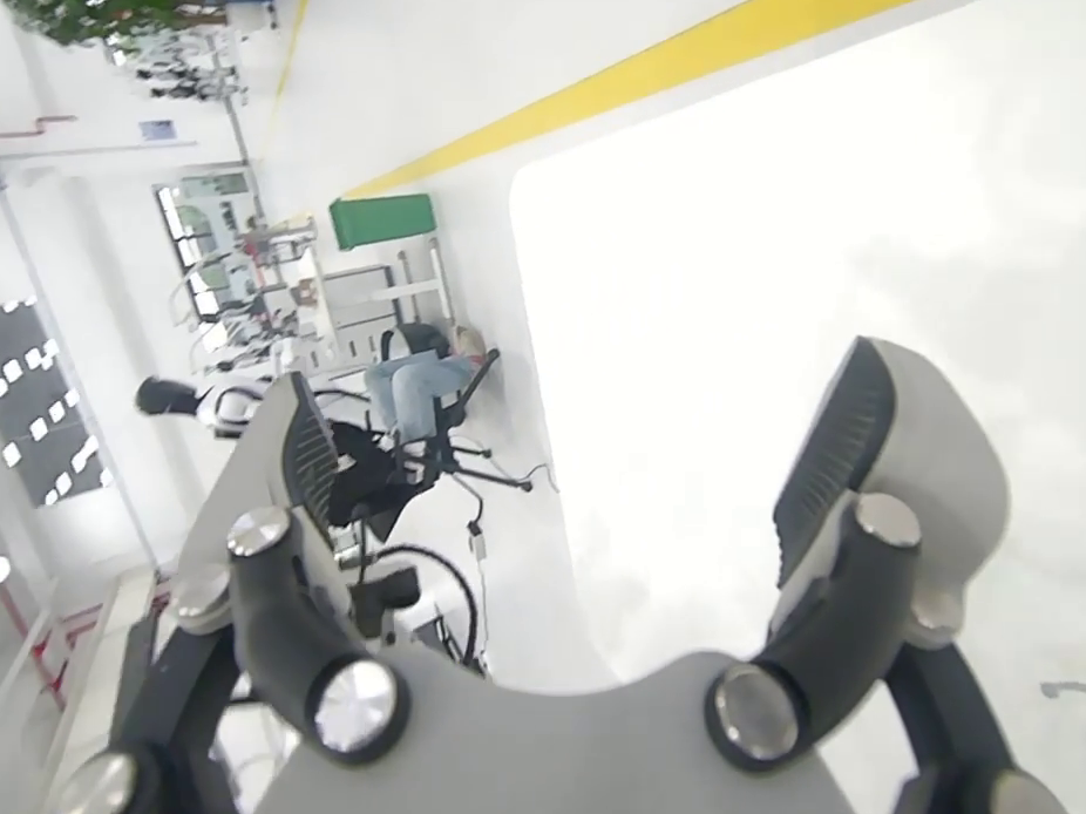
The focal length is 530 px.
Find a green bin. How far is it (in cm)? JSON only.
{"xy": [372, 221], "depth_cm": 253.2}
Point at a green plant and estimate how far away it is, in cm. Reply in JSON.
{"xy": [96, 1], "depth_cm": 393.0}
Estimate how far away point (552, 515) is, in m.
2.392
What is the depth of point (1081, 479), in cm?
20.0
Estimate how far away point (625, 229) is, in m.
0.397
